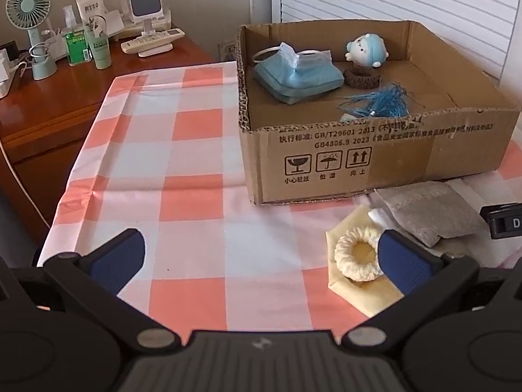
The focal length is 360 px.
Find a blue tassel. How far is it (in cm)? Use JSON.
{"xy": [381, 102], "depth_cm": 34.8}
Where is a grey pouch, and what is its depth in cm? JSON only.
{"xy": [429, 214], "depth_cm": 24.2}
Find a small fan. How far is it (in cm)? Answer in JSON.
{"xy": [30, 17], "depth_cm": 59.3}
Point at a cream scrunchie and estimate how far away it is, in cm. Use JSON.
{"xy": [356, 256], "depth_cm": 23.7}
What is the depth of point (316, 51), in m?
0.381
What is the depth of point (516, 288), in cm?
6.6
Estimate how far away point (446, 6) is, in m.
0.535
